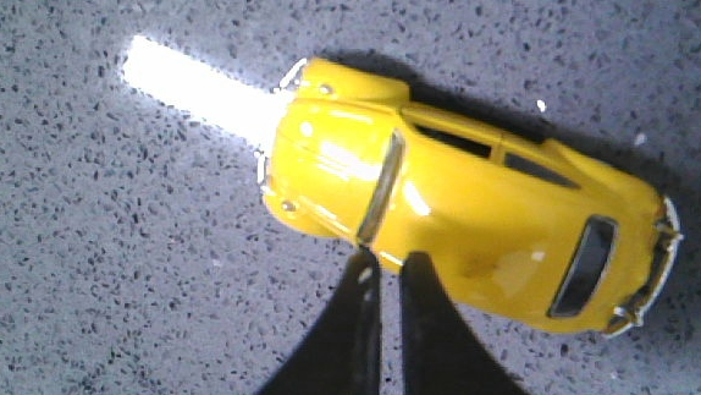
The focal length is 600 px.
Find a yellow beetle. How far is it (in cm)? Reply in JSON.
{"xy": [542, 237], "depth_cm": 13.6}
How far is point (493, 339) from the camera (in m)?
0.179
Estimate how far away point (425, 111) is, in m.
0.153
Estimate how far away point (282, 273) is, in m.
0.189
